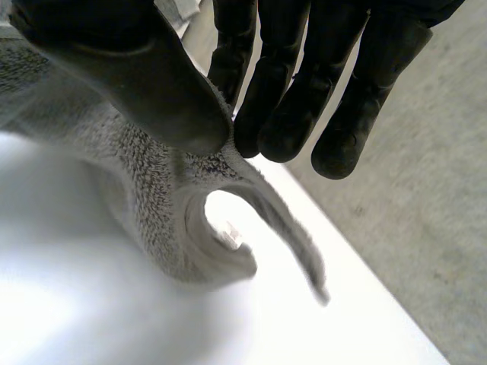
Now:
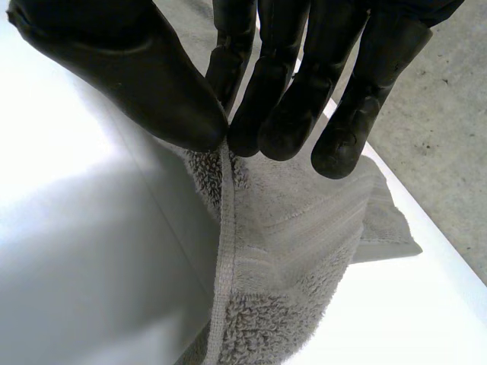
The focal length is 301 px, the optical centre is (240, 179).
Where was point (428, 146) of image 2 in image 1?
[360, 209]
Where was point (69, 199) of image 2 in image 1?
[95, 313]
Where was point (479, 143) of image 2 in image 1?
[395, 208]
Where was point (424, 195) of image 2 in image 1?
[362, 247]
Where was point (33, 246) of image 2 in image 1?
[81, 342]
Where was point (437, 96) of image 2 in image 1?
[363, 172]
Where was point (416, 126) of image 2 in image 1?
[351, 194]
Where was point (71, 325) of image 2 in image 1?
out of view
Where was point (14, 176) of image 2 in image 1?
[69, 305]
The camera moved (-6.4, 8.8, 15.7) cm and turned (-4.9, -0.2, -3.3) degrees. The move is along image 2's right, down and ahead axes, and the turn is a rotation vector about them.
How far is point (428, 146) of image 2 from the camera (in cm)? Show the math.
Match in image 1: (360, 209)
Lens distortion: small
Without the rotation = (360, 209) rotated by (4.9, 0.2, 3.3) degrees = (359, 190)
Shift in x = 359 - 428 = -69 px
Pixels from centre = 359 - 240 = 119 px
Depth = (focal length * move right - pixels from centre * move ahead) / shift = (301 * (-6.4) - 119 * 15.7) / (-69) = (-1926.4 - 1868.3) / (-69) = -3794.7 / (-69) = 55.0 cm
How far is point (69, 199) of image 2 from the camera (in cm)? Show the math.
Match in image 1: (95, 313)
Lens distortion: small
Without the rotation = (95, 313) rotated by (4.9, 0.2, 3.3) degrees = (94, 275)
Shift in y = 275 - 199 = 76 px
Pixels from centre = 275 - 179 = 96 px
Depth = (focal length * move down - pixels from centre * move ahead) / shift = (301 * 8.8 - 96 * 15.7) / 76 = (2648.8 - 1507.2) / 76 = 1141.6 / 76 = 15.0 cm
